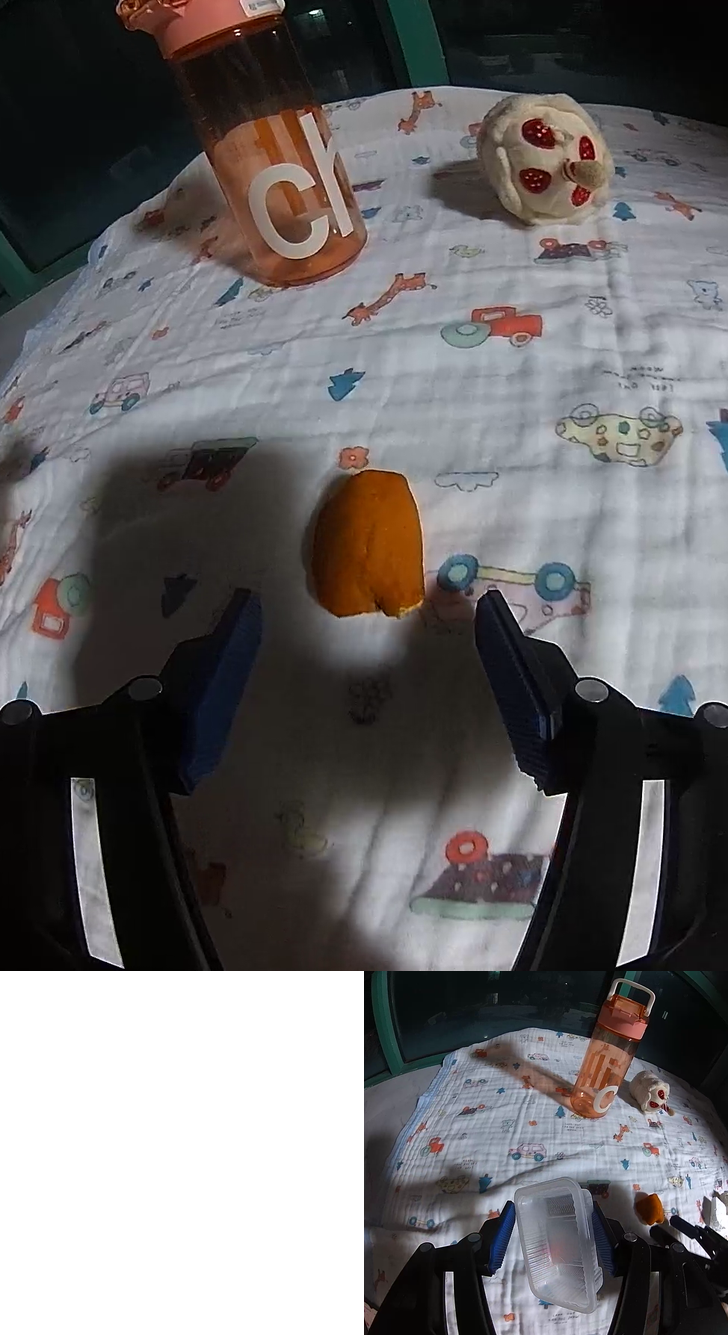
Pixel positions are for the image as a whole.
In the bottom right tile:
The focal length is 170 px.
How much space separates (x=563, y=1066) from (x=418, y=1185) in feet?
1.297

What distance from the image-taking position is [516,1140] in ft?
0.830

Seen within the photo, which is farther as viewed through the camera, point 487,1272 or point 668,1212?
point 668,1212

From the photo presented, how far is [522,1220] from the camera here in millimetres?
117

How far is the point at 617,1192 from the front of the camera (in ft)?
0.748

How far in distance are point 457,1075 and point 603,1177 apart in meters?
0.364

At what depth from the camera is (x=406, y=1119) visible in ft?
0.836

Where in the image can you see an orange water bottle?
(604,1066)

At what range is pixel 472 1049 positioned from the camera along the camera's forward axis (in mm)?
362

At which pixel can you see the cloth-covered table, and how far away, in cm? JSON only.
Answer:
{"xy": [495, 1128], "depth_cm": 26.1}

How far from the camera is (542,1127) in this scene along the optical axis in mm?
273

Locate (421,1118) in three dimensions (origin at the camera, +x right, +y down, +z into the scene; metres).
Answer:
(-0.232, -0.068, 0.256)

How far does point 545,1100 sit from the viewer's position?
0.307 metres

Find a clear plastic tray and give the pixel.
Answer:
(557, 1239)

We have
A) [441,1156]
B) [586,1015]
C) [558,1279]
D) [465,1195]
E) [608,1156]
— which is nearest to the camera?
[558,1279]

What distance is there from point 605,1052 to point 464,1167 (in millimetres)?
249

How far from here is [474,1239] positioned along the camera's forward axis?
0.233 ft

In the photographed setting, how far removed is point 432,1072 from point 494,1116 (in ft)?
0.866

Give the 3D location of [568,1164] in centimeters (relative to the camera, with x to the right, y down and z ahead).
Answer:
(3.1, 1.6, 24.1)

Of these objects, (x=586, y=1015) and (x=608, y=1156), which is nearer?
(x=608, y=1156)
